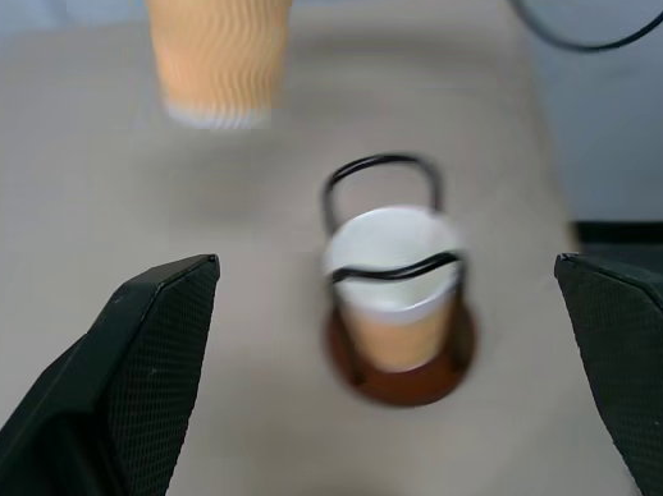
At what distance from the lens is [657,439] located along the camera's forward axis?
72mm

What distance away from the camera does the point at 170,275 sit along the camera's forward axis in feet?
0.271

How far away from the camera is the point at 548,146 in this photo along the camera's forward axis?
0.441 meters

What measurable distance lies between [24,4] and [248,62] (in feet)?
2.920

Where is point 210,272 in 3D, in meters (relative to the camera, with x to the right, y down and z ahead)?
(-0.024, 0.005, 0.100)

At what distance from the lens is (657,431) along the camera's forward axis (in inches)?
2.83

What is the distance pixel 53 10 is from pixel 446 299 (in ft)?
3.096

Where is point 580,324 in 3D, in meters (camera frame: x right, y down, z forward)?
(0.047, 0.014, 0.094)

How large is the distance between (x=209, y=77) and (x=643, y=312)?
0.683ft

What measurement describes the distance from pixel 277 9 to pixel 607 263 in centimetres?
18.9

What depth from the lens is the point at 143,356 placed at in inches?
2.68

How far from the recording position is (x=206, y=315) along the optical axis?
9.6cm

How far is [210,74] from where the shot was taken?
23.1 cm

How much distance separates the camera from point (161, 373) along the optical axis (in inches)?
2.90

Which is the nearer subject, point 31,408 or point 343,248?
point 31,408

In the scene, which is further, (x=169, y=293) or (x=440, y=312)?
(x=440, y=312)

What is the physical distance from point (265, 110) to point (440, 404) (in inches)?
8.12

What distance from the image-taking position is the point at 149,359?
0.228 ft

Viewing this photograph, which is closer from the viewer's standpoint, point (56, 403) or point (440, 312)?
point (56, 403)

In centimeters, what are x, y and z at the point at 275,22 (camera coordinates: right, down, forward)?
(-2.5, -10.4, 22.7)
